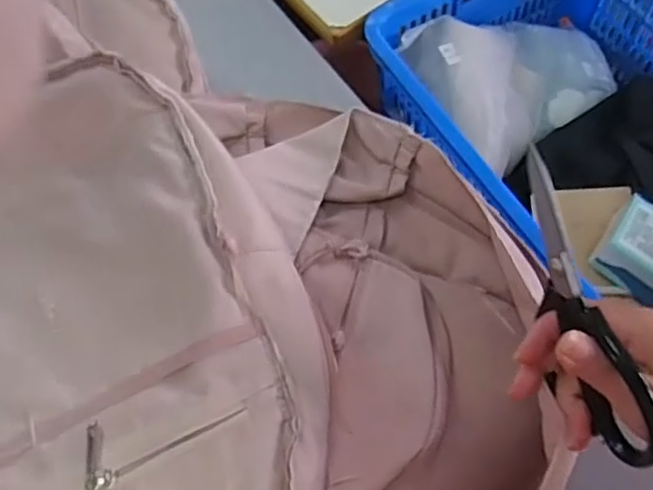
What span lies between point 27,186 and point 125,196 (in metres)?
0.064

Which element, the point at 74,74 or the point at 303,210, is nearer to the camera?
the point at 74,74

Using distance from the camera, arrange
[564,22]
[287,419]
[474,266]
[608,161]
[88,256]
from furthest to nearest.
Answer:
[564,22], [608,161], [474,266], [88,256], [287,419]

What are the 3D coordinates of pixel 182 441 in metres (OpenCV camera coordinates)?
(-0.073, 0.102, 0.374)

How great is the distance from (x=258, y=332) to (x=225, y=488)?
0.275 ft

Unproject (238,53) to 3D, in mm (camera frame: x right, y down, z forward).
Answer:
(-106, -235, 837)

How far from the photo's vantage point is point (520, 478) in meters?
0.478

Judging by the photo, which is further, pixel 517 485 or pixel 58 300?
pixel 517 485

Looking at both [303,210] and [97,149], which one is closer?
[97,149]

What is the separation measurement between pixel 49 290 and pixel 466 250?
0.985 ft

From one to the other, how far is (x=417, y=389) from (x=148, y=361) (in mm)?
175

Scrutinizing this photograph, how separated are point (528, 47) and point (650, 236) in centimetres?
32.1

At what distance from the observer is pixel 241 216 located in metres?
0.452

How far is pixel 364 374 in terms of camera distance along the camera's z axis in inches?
18.66

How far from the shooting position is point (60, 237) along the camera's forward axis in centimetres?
44.4

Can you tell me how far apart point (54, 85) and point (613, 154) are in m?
0.683

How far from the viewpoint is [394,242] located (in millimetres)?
561

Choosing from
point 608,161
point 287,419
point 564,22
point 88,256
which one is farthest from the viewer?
point 564,22

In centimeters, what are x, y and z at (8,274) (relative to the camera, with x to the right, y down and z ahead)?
(-19.0, 1.7, 44.0)

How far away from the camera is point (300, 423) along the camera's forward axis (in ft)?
1.293

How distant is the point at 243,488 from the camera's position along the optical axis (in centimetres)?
37.3

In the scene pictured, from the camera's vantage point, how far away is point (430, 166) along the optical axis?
55.4 cm

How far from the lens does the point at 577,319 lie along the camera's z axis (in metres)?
0.355
